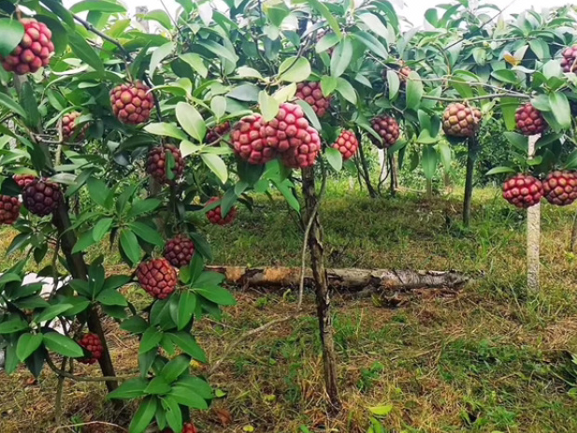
- the green leaf near (97, 7) depth: 163 cm
- nearer item, the tree trunk near (321, 288) vs the spot at pixel (568, 180): the spot at pixel (568, 180)
- lens-to-red fruit cluster near (28, 49) distance: 143 cm
- the spot at pixel (547, 369) depth estimate: 253 cm
- camera-to-spot at pixel (192, 259) distance: 194 cm
- depth at the spot at pixel (190, 307): 188 cm
- point-to-point distance the red fruit cluster near (28, 49)–the spot at pixel (568, 180): 134 cm
